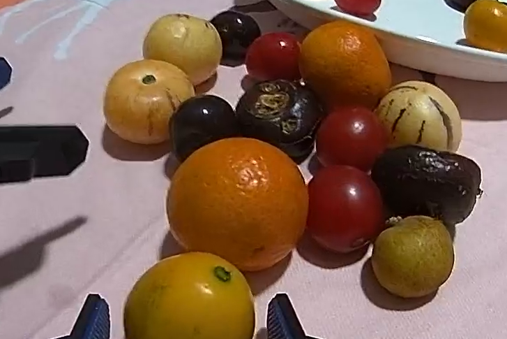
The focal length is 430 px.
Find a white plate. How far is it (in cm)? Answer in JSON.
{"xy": [402, 15], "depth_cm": 25.4}
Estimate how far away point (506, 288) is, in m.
0.126
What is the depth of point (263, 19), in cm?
27.1
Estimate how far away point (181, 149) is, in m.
0.169
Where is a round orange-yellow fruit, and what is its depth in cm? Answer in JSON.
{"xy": [239, 195], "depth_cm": 12.1}
